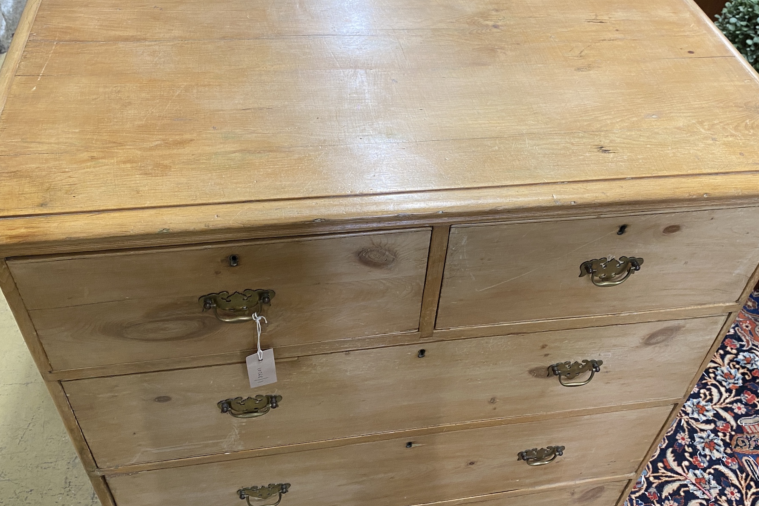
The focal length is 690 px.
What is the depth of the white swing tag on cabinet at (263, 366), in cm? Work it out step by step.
Edge pixels: (263, 350), (268, 384)
Physical size ≈ 4.4 cm
Size in the image = √((268 - 263)² + (384 - 350)²) = 34 px
Depth = focal length · physical size / size in the image = 690 · 4.4 / 34 = 89.3 cm
